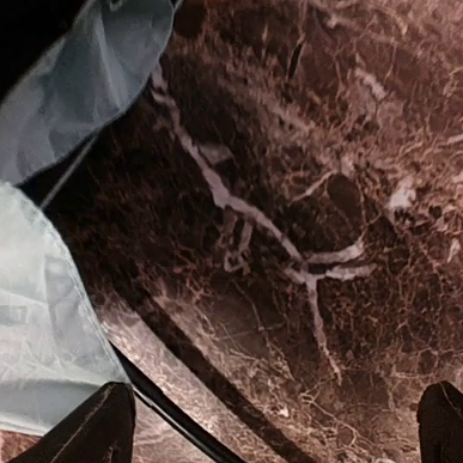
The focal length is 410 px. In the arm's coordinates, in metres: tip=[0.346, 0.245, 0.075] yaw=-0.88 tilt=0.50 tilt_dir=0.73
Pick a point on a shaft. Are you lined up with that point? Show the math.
Shaft: at (184, 421)
Spot straight below the gripper: (280, 340)
Error right in the picture ≈ -0.041 m
Error up in the picture ≈ -0.040 m
Picture right, in the arm's axes = (cos(yaw), sin(yaw)) = (cos(-0.88), sin(-0.88)) = (0.637, -0.771)
Picture up, in the arm's axes = (-sin(yaw), cos(yaw)) = (0.771, 0.637)
Move = error right × picture right + error up × picture up = -0.041 × (0.637, -0.771) + (-0.040) × (0.771, 0.637) = (-0.057, 0.006) m
Goal = tip + move = (0.346, 0.245) + (-0.057, 0.006) = (0.289, 0.251) m
Length of the move = √((-0.057)² + 0.006²) = 0.057 m
Lined up (within 0.02 m)? 0.057 ≥ 0.02, so no
